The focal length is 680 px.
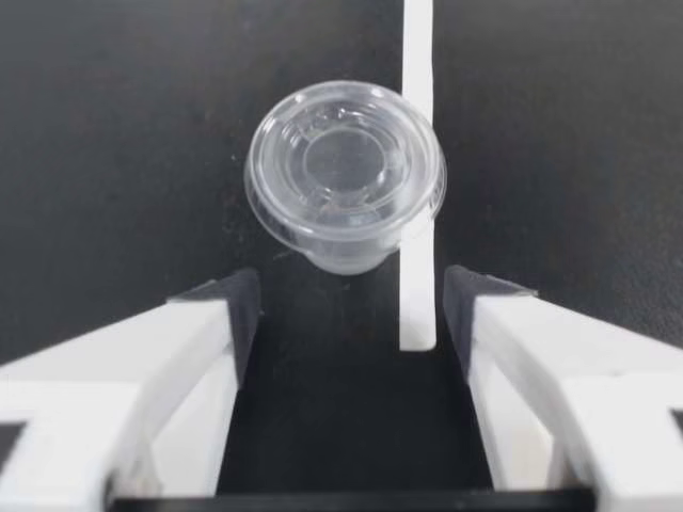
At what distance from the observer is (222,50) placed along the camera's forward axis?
20.3 centimetres

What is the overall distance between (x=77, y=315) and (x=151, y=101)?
0.217ft

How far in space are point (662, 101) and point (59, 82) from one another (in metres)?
0.176

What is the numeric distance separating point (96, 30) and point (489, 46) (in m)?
0.119

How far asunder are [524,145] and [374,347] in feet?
0.238

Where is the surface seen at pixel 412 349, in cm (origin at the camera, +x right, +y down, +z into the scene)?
(1.2, 2.3, 16.4)

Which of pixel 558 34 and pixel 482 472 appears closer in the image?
pixel 482 472

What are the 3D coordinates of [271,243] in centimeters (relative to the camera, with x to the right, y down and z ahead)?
(-2.4, -0.2, 17.6)

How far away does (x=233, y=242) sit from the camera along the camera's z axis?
0.582ft

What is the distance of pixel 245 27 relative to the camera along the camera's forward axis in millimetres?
206

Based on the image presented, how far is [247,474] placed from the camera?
15.1cm

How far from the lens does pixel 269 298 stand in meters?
0.170

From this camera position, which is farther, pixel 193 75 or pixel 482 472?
pixel 193 75

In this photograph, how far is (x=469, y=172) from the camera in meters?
0.186

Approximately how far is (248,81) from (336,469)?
0.369ft

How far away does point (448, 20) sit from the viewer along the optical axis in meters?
0.207

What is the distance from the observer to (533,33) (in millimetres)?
205

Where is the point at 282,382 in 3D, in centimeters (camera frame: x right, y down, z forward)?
(-1.9, 3.1, 16.0)

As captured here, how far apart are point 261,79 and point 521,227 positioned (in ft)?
0.281

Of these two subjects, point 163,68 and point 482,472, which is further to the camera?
point 163,68

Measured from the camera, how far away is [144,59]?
0.203 m
